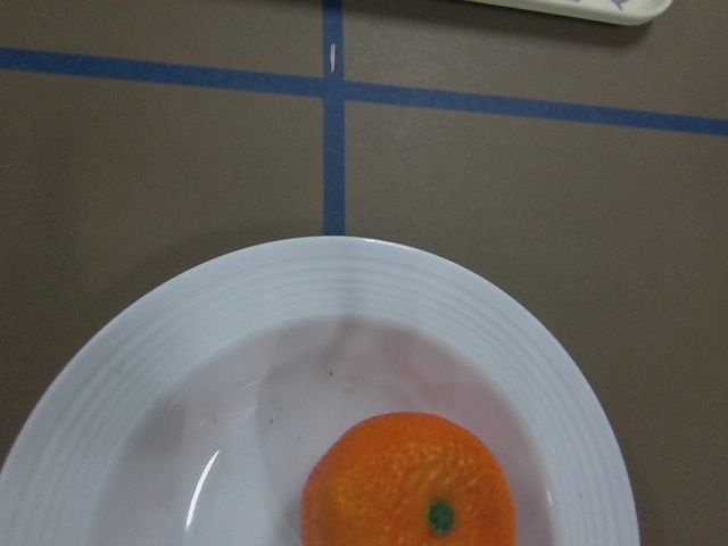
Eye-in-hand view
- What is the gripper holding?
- No gripper is visible in the photo, and nothing is seen being held.
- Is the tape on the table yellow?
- No, the tape on the table is blue.
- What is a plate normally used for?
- It is normally used for serving or holding food.
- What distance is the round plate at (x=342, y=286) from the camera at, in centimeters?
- 21.2 centimeters or so.
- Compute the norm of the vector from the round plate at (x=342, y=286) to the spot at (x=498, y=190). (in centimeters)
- Approximately 11.6 centimeters.
